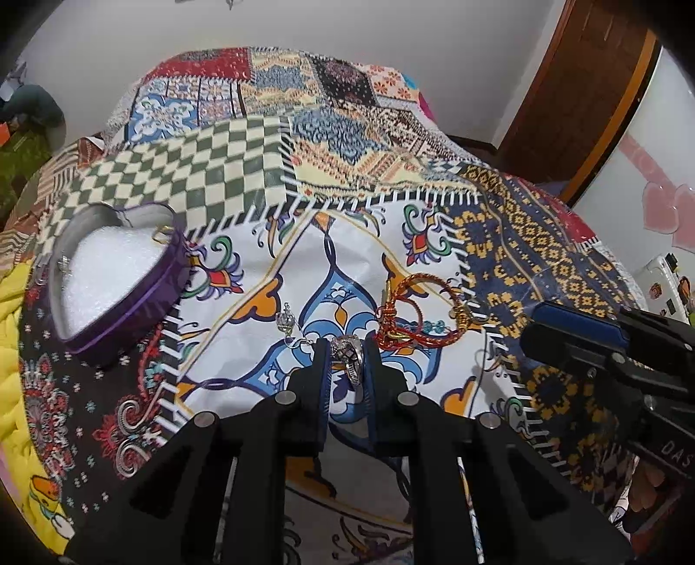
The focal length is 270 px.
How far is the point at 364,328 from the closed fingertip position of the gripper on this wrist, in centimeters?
2.1

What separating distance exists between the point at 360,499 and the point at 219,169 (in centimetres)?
21.6

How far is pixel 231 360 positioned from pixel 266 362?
0.70 inches

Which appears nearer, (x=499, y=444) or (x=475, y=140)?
(x=499, y=444)

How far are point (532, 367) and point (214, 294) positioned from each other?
0.715 ft

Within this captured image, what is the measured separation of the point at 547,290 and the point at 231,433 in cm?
23.1

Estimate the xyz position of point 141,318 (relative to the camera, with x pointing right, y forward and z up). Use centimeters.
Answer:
(-10.6, 10.5, -2.0)

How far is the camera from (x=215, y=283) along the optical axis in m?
0.15

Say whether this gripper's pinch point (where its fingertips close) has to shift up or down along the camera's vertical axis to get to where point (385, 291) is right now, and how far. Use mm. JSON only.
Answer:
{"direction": "up", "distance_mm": 28}

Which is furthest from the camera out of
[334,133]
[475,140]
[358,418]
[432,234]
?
[475,140]

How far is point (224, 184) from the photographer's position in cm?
16.1

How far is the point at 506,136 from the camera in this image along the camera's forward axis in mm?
1644

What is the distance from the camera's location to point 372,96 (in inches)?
20.23

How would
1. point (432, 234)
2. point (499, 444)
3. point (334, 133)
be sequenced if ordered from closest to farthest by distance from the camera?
1. point (499, 444)
2. point (432, 234)
3. point (334, 133)

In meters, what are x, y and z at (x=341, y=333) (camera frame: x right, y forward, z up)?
(-0.004, 0.144, -0.029)

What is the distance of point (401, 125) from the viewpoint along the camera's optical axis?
1.644ft

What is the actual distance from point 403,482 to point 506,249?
20.3cm

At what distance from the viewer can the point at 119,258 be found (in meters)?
0.11

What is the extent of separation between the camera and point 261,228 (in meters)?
0.15

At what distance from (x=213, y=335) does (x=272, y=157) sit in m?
0.12

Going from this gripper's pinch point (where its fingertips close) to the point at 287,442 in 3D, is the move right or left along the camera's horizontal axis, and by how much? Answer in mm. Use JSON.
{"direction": "left", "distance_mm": 17}

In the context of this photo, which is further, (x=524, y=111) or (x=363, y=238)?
(x=524, y=111)

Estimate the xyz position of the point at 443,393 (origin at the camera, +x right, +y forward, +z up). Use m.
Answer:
(0.052, 0.129, -0.061)

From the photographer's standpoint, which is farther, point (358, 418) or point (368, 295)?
point (368, 295)

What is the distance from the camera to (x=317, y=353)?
0.348 feet

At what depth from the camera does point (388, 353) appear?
14.2 cm

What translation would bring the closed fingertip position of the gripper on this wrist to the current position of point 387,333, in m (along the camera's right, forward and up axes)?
(0.022, 0.019, 0.004)
